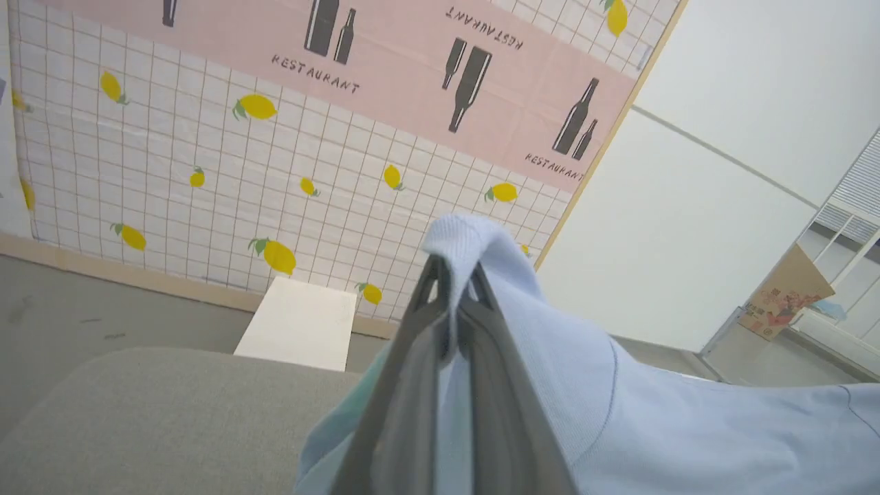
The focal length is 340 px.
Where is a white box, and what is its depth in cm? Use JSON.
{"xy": [298, 322], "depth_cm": 74.1}
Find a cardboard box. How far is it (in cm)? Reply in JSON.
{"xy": [784, 296], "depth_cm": 207.9}
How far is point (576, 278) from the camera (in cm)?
116.5
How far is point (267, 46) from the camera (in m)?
0.615
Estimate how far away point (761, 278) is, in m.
1.277
